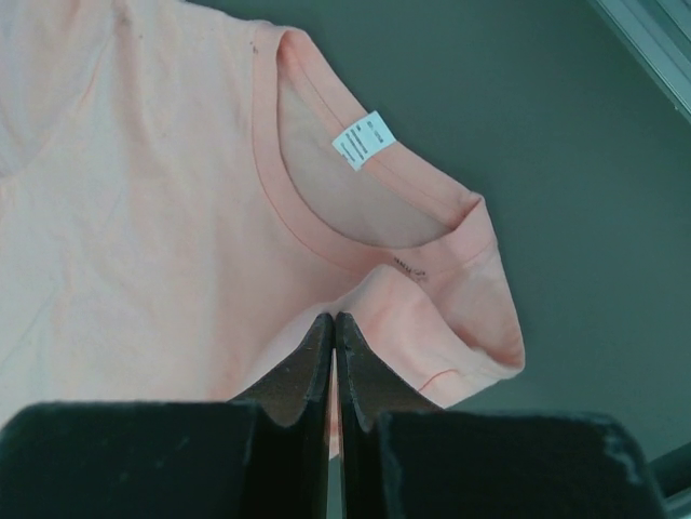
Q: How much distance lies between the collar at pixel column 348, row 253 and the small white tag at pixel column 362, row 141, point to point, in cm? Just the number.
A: 7.3
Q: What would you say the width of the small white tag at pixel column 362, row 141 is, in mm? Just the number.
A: 32
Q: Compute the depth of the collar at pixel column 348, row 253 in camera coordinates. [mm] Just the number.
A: 281
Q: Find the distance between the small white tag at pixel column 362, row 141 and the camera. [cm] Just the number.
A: 26.7
